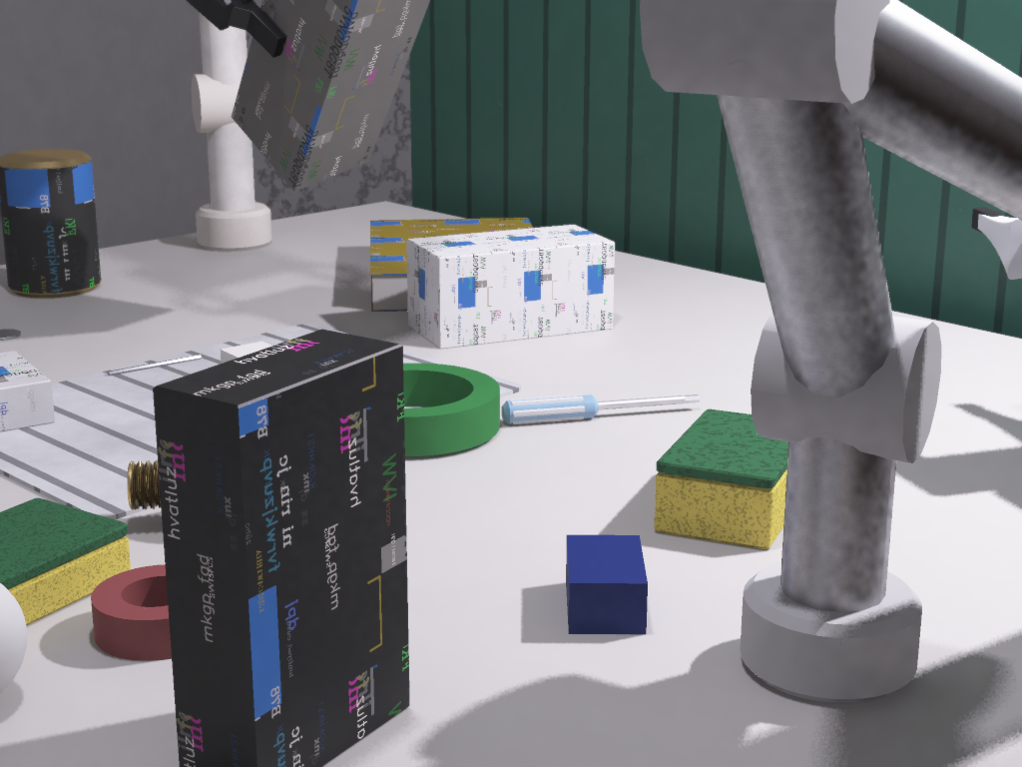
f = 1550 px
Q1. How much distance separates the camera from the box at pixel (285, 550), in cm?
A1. 54.0 centimeters

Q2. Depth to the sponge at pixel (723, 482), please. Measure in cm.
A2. 77.2 centimeters

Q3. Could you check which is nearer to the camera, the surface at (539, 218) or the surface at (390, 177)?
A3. the surface at (539, 218)

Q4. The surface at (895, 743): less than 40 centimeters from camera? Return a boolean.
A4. false

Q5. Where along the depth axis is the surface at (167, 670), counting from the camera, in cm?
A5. 65.2 centimeters

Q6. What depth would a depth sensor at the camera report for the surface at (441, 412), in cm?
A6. 89.3 centimeters

